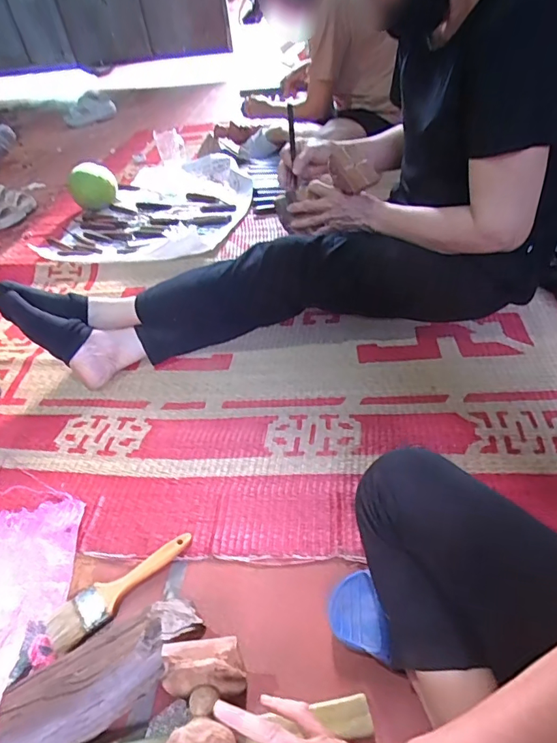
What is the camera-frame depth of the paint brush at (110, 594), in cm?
56.7
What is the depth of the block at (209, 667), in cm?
45.2
